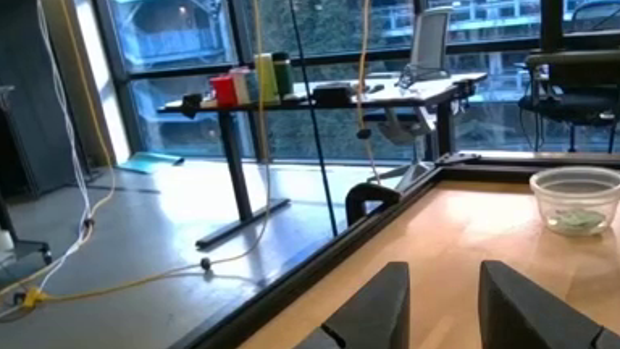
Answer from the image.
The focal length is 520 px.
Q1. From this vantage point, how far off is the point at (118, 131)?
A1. Approx. 485.1cm.

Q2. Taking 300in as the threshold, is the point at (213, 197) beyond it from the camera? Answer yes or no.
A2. No.

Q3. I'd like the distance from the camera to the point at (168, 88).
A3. Approx. 456.1cm.

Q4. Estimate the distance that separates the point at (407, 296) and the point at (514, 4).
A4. Approx. 335.3cm.

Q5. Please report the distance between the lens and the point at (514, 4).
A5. Approx. 303.4cm.

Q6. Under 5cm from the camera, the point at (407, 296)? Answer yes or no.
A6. No.

